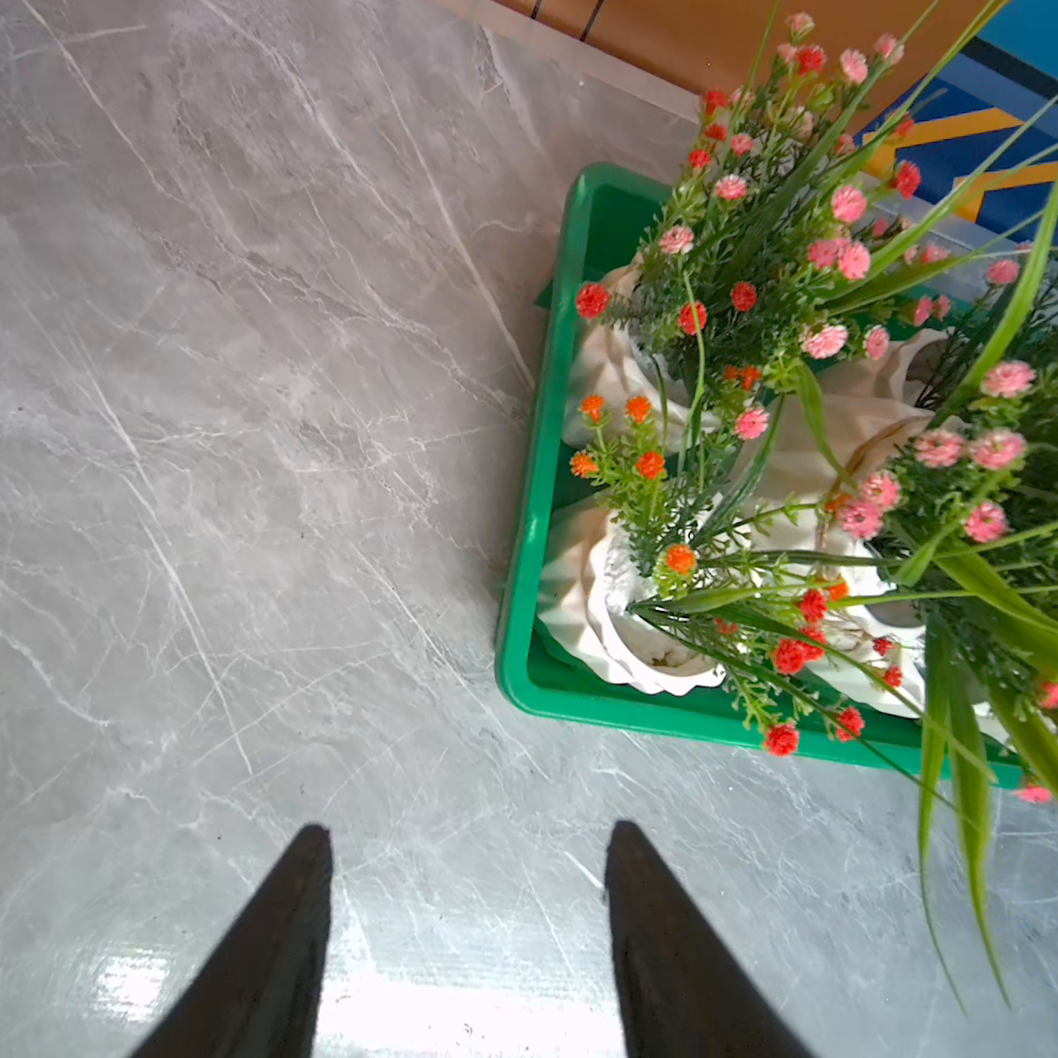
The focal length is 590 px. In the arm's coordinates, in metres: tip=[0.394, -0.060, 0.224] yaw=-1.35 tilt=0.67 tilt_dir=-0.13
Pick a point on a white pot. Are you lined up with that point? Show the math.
White pot: at (588, 582)
Where the gripper would land if lowered straight down: (363, 696)
Offset right in the image ≈ 0.084 m
Offset up in the image ≈ 0.050 m
Image right, in the arm's axes = (cos(yaw), sin(yaw)) = (cos(-1.35), sin(-1.35)) = (0.219, -0.976)
Image up, in the arm's axes = (-sin(yaw), cos(yaw)) = (0.976, 0.219)
Move = offset right · image right + offset up · image up = 0.084 · (0.219, -0.976) + 0.050 · (0.976, 0.219) = (0.067, -0.071) m
New position = tip + move = (0.394, -0.060) + (0.067, -0.071) = (0.461, -0.131) m
Distance to move = √(0.067² + (-0.071)²) = 0.098 m
Lined up (within 0.02 m)? 0.098 ≥ 0.02, so no
